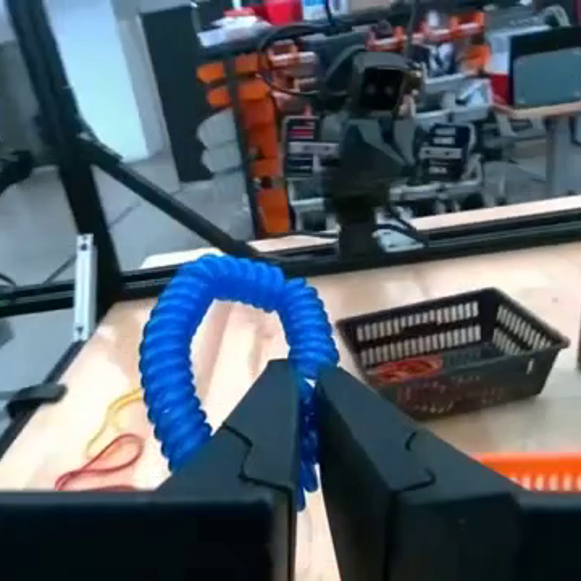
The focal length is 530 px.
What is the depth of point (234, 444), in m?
0.07
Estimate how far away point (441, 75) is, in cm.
201.3
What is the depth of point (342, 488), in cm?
7.5
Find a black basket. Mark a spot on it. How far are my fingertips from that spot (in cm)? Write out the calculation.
Where the fingertips would meet: at (302, 382), depth ≈ 10.9 cm
Black basket: at (412, 336), depth ≈ 49.2 cm
Ahead = object depth - fingertip depth = 49.2 - 10.9 = 38.3 cm
Right of the fingertips ≈ 14.1 cm
Down from the fingertips ≈ 2.2 cm
Straight-line distance = √(ahead² + right² + down²) = √(38.3² + 14.1² + 2.2²) = 40.9 cm
